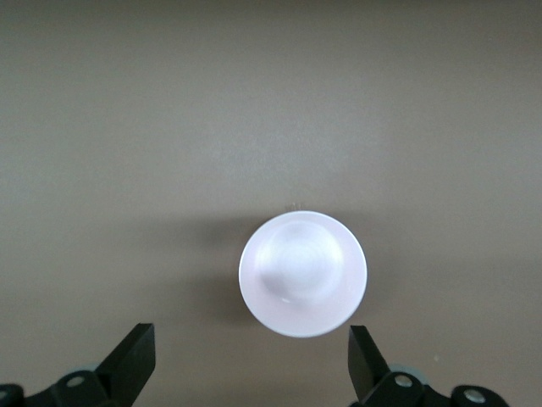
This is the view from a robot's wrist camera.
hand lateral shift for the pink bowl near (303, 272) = Right: 1.6 in
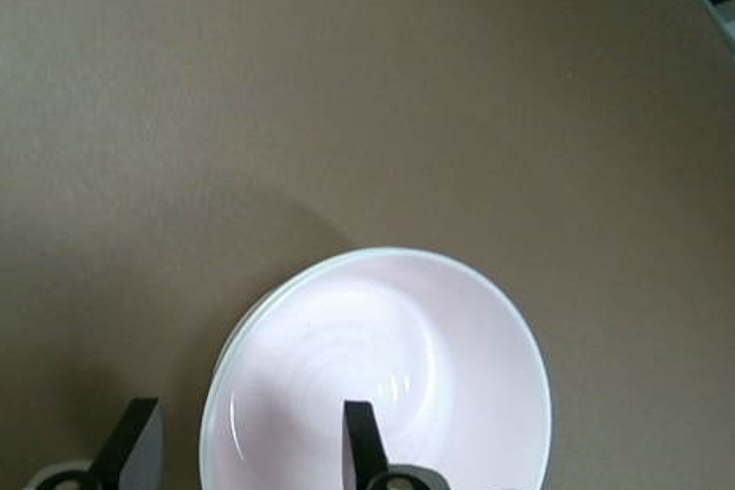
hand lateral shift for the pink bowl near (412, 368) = Right: 2.3 in
